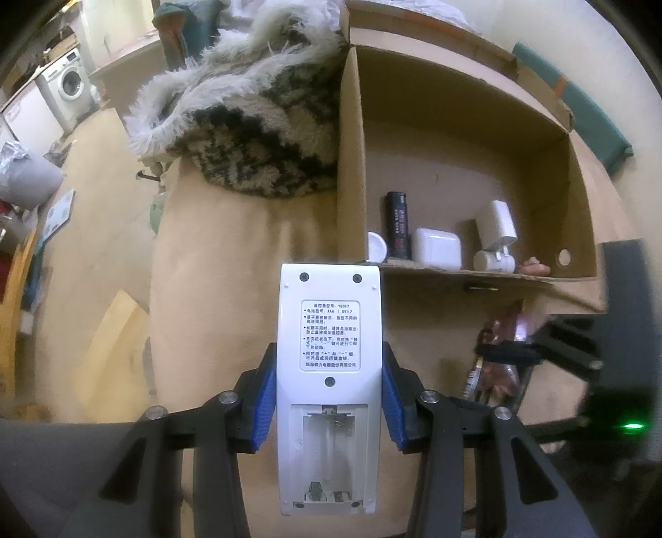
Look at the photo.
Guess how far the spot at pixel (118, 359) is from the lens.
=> About 0.480 m.
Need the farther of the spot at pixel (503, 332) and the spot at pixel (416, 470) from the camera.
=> The spot at pixel (503, 332).
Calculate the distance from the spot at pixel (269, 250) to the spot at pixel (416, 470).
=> About 0.234 m.
